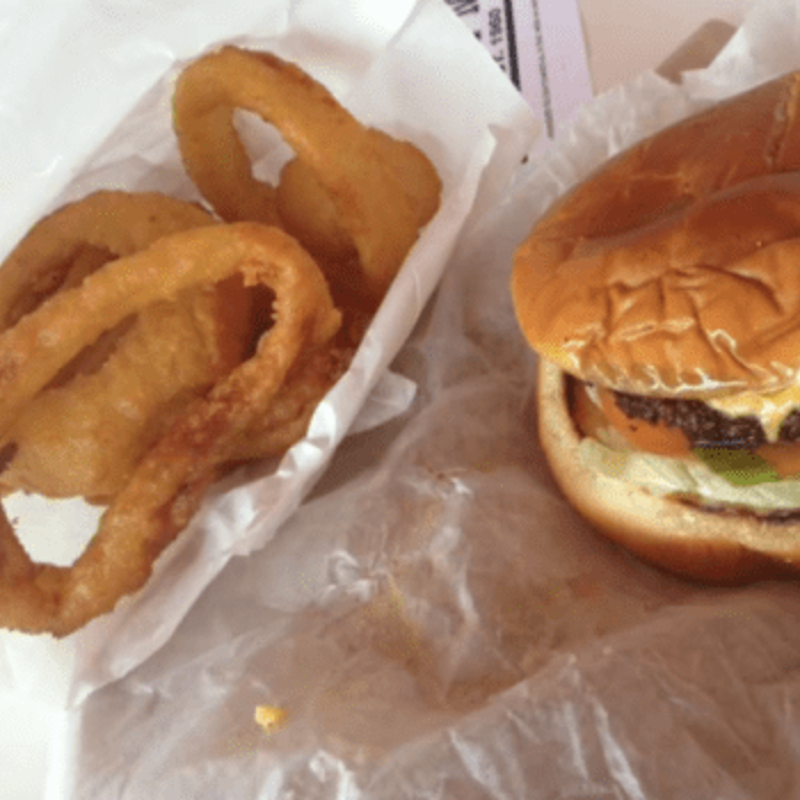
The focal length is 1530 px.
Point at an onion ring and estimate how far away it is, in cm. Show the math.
Location: (323, 172)
Edges: (181, 74), (410, 245)
Size in the image = √((410 - 181)² + (245 - 74)²) = 286 px
Physical size ≈ 6.4 cm
Distance from the camera = focal length · physical size / size in the image = 1530 · 6.4 / 286 = 34.2 cm
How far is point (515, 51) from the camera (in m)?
0.454
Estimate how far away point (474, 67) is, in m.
0.365
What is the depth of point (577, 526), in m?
0.344
